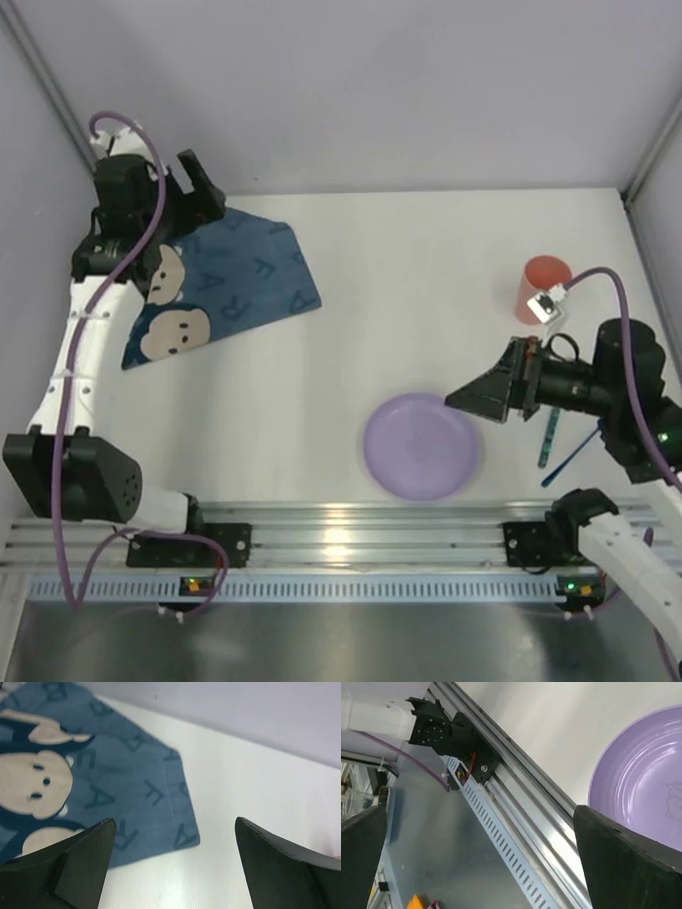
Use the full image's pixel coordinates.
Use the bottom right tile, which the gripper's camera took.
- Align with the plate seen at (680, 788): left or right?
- Hmm, right.
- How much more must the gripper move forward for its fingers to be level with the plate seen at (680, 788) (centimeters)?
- I'd say 11.3 centimeters.
